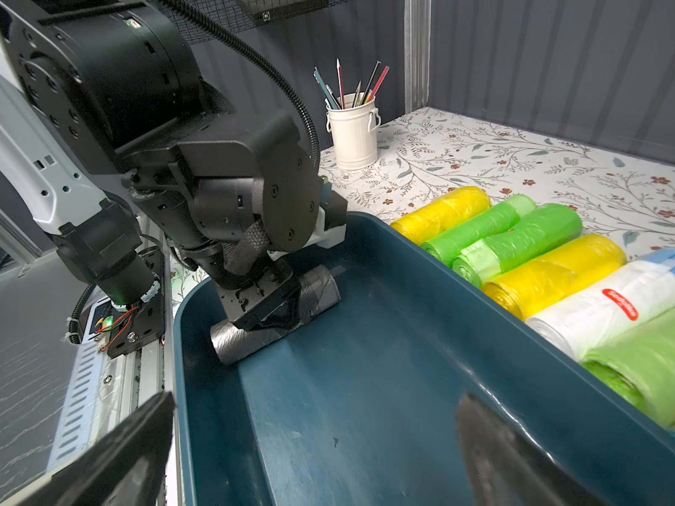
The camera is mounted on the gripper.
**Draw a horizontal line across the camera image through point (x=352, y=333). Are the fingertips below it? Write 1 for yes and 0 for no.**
1

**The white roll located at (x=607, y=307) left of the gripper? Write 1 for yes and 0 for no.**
0

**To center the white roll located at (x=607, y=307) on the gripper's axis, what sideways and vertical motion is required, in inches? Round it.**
9 to the right, 2 down

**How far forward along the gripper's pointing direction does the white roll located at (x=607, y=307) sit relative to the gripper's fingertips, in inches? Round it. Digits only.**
5

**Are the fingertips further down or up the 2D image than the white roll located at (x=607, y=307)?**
down

